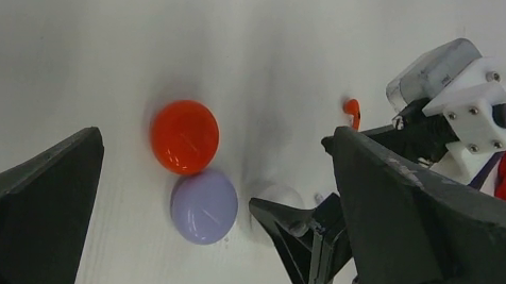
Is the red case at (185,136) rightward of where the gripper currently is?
Nope.
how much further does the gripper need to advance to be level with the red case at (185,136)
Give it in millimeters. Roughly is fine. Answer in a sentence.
It's 63 mm.
